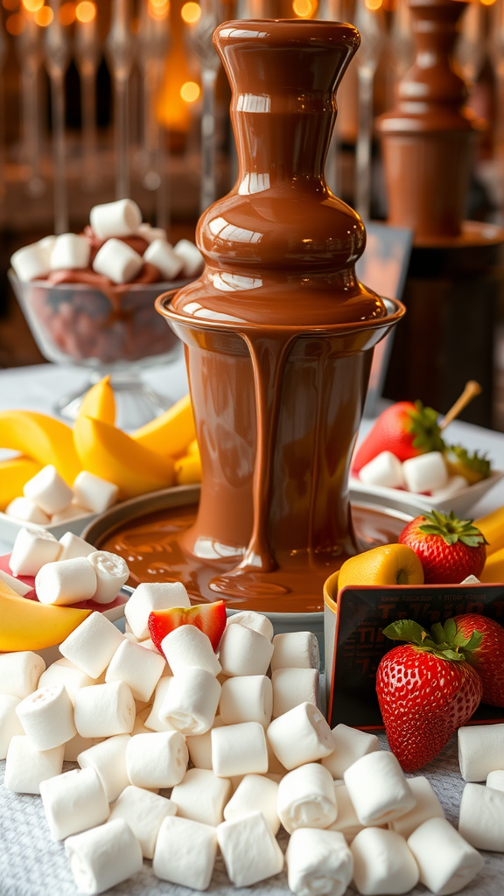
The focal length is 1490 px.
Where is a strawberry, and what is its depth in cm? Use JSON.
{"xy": [425, 689], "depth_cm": 59.3}
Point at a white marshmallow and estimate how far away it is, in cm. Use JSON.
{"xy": [249, 850], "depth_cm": 55.3}
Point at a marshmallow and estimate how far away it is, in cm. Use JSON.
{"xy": [379, 788], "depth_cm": 55.5}
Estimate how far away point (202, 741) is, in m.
0.596
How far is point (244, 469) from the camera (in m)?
0.718
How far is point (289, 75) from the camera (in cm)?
66.0
